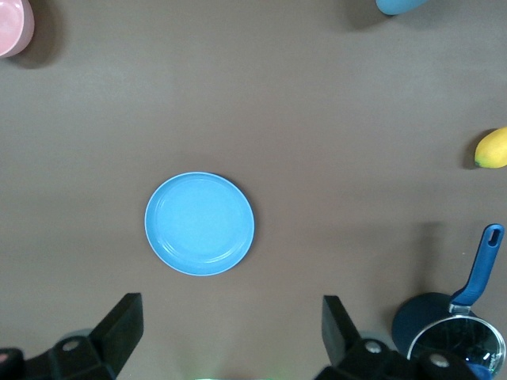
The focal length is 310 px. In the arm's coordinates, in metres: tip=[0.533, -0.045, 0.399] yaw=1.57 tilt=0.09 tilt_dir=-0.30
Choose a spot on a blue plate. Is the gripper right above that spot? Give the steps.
Blue plate: pixel (199, 225)
Spot straight below the gripper: (252, 179)
Offset right in the image: about -0.101 m
Offset up in the image: about -0.084 m
Image right, in the arm's axes = (cos(yaw), sin(yaw)) = (cos(1.57), sin(1.57)) = (0.001, 1.000)
Image up, in the arm's axes = (-sin(yaw), cos(yaw)) = (-1.000, 0.001)
Move = offset right * image right + offset up * image up = -0.101 * (0.001, 1.000) + (-0.084) * (-1.000, 0.001) = (0.084, -0.101) m
Target = tip + move = (0.533, -0.045) + (0.084, -0.101) = (0.617, -0.146) m
Length of the move = sqrt(0.084^2 + (-0.101)^2) = 0.131 m
Lined up (within 0.02 m)? 0.131 >= 0.02, so no
